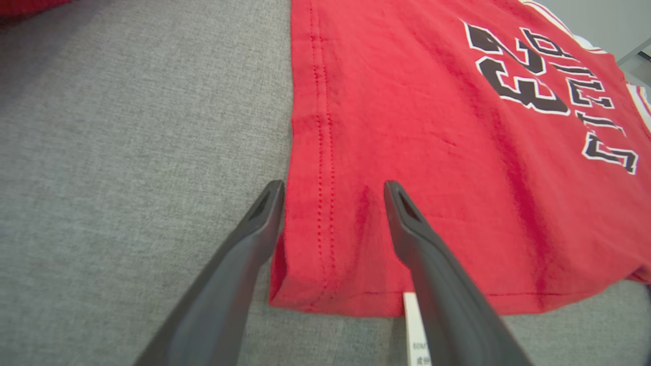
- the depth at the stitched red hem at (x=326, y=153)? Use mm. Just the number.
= 100
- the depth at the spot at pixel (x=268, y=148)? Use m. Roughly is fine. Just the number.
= 0.11
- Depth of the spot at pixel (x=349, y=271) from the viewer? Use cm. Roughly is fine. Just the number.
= 9
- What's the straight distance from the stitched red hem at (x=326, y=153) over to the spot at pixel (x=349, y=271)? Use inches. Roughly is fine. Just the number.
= 2
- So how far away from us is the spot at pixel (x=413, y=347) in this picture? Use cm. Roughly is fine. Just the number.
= 9
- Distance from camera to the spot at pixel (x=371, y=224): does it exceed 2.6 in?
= Yep.
